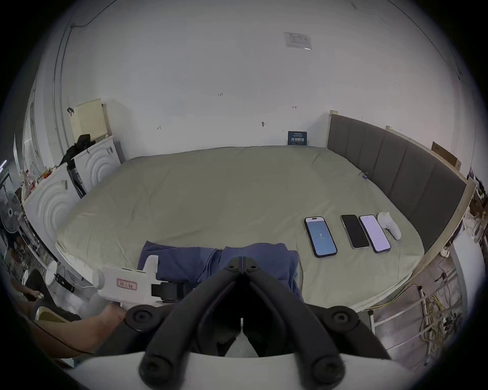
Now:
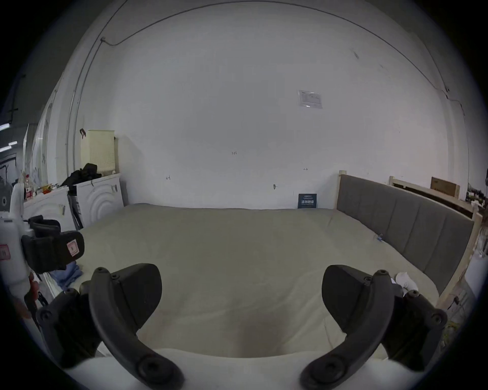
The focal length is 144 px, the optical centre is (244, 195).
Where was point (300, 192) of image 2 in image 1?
[289, 129]
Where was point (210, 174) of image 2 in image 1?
[198, 117]
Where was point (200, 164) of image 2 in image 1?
[188, 109]
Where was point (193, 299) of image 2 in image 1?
[179, 221]
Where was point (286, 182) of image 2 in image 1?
[274, 120]
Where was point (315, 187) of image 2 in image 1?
[305, 125]
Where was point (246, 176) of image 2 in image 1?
[234, 115]
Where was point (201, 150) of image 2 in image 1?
[187, 95]
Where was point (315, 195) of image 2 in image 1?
[305, 133]
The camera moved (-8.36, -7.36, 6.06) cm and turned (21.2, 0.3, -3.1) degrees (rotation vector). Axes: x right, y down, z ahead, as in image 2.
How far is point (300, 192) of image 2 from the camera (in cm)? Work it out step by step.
In image 1: (289, 129)
Lens distortion: too large to triangulate
Depth ≈ 121.1 cm
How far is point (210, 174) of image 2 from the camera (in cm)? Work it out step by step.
In image 1: (198, 117)
Lens distortion: too large to triangulate
Depth ≈ 121.5 cm
